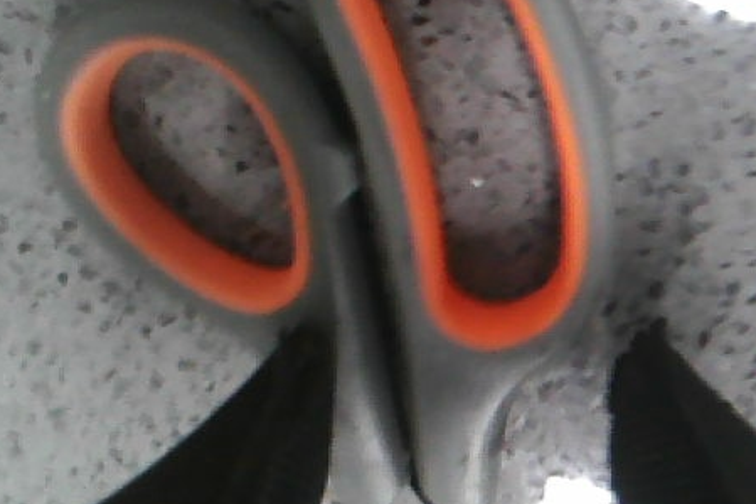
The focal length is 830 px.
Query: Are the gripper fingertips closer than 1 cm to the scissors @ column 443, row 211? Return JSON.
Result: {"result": false}
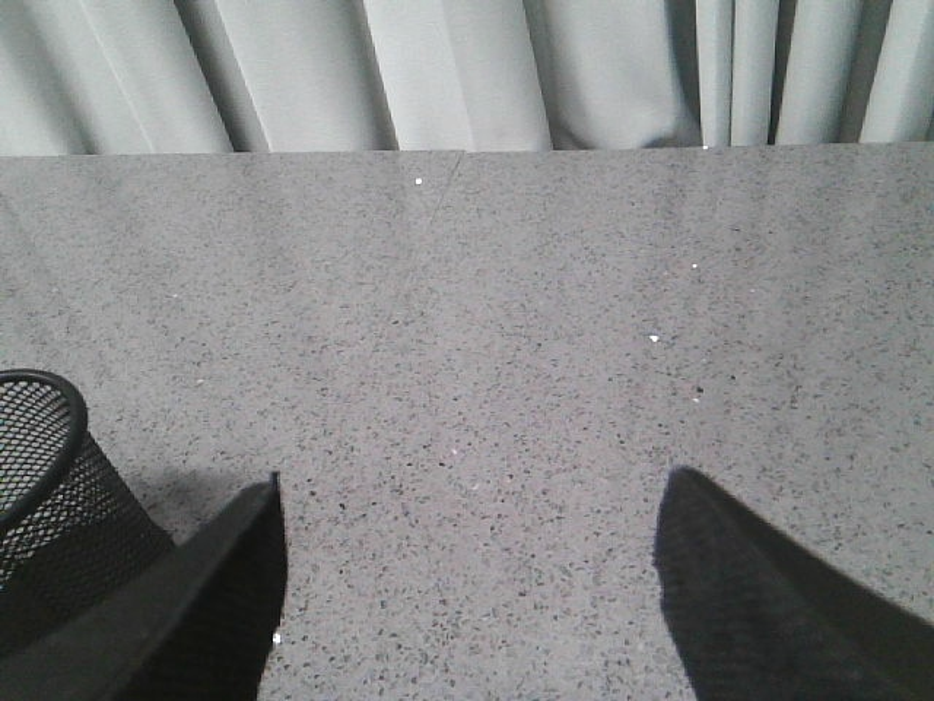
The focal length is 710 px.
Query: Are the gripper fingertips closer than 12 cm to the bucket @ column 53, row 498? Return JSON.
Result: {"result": false}
